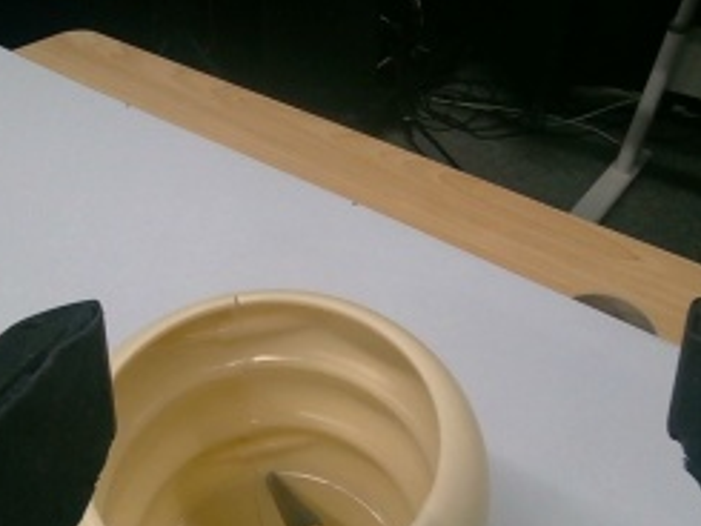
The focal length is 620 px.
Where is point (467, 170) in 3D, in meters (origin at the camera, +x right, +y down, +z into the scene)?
(0.310, -0.245, 1.668)

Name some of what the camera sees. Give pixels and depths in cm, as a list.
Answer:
- pot (301, 444): 21.4 cm

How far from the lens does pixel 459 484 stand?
0.13 metres

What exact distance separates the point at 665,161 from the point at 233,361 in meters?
1.81

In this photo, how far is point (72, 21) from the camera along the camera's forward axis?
1239 mm

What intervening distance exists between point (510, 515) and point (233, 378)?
0.394ft

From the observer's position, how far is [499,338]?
0.30m

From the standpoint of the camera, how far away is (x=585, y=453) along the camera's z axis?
25.0 cm

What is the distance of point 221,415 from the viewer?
19.2 centimetres

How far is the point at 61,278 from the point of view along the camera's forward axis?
1.025ft

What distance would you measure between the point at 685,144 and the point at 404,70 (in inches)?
32.52

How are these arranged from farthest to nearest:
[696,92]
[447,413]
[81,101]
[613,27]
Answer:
[613,27]
[696,92]
[81,101]
[447,413]

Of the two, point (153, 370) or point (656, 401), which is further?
point (656, 401)

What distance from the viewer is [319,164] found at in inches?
17.17

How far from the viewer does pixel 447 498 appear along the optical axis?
127mm

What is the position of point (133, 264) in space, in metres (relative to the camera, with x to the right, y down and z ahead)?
(-0.114, 0.001, 0.322)

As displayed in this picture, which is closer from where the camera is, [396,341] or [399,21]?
[396,341]

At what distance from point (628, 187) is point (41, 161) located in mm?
1535
